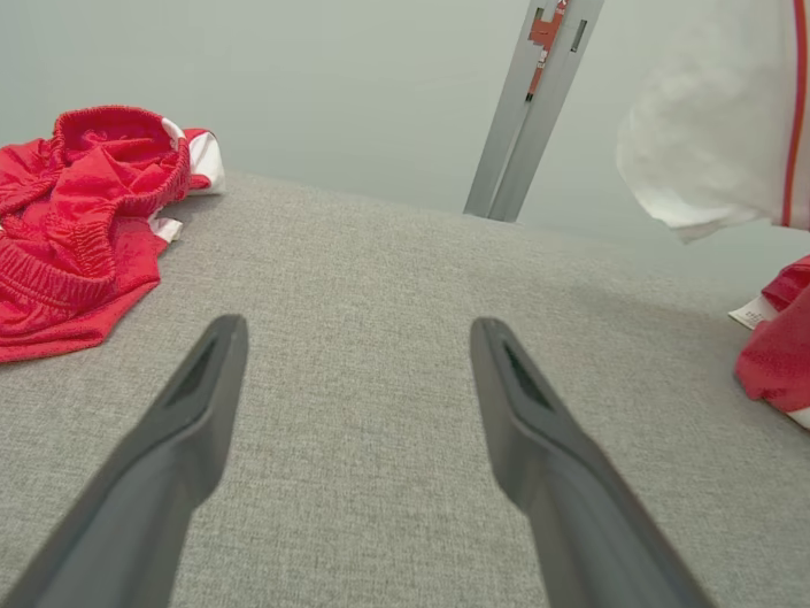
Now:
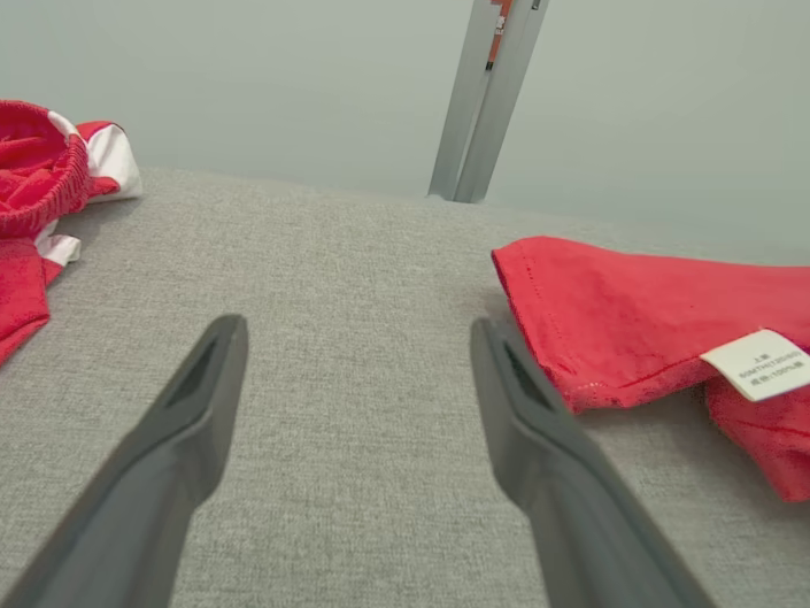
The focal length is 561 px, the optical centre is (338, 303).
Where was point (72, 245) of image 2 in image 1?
[176, 227]
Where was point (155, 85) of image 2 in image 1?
[223, 99]
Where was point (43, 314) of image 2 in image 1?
[155, 277]
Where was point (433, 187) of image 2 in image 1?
[470, 205]
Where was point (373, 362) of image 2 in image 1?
[416, 337]
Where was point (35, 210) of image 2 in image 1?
[153, 196]
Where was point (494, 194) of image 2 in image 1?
[526, 216]
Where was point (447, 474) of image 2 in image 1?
[471, 422]
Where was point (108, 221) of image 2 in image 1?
[199, 211]
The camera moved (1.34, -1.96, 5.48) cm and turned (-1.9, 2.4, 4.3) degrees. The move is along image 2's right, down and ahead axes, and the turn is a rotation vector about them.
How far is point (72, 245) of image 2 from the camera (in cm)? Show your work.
Same point in image 1: (176, 227)
Lens distortion: small
Without the rotation = (176, 227) rotated by (1.9, -2.4, -4.3) degrees = (143, 220)
Disparity in x = 143 - 72 = 71 px
Pixels from centre = 143 - 338 = -195 px
Depth = (focal length · move right - pixels from centre · move ahead) / disparity = (561 · 1.34 - (-195) · 5.48) / 71 = (751.74 - (-1068.6)) / 71 = 1820.34 / 71 = 25.6 cm
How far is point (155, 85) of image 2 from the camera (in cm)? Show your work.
Same point in image 1: (223, 99)
Lens distortion: small
Without the rotation = (223, 99) rotated by (1.9, -2.4, -4.3) degrees = (181, 86)
Disparity in x = 181 - 155 = 26 px
Pixels from centre = 181 - 338 = -157 px
Depth = (focal length · move right - pixels from centre · move ahead) / disparity = (561 · 1.34 - (-157) · 5.48) / 26 = (751.74 - (-860.36)) / 26 = 1612.1 / 26 = 62.0 cm
